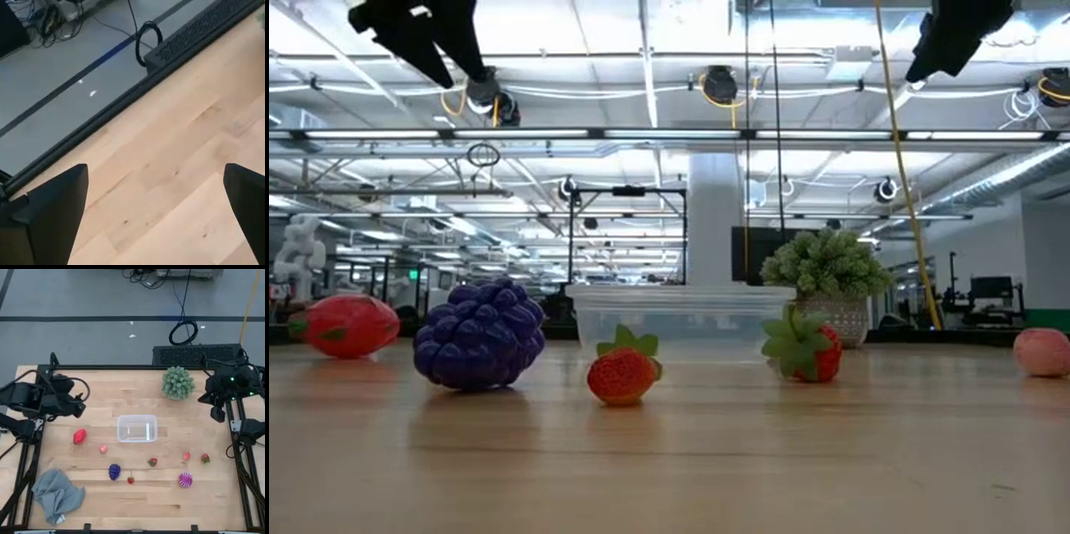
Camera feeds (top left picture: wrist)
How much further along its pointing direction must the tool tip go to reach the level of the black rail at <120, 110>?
14.2 inches
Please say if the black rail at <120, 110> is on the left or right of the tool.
Left
